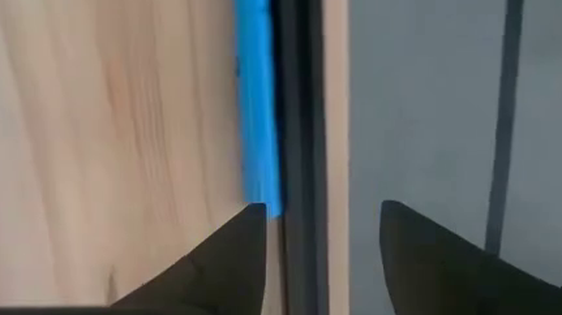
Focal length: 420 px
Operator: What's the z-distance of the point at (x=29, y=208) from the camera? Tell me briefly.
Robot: 18 centimetres from the camera.
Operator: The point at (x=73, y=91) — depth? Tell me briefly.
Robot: It's roughly 17 centimetres from the lens.
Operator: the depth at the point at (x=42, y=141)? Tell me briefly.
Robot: That's 17 centimetres.
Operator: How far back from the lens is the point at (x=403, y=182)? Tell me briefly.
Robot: Roughly 137 centimetres.
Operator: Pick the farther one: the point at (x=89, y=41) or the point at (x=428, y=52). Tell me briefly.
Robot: The point at (x=428, y=52) is further.
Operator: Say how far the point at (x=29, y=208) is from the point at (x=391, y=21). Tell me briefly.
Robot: Best guess: 120 centimetres.
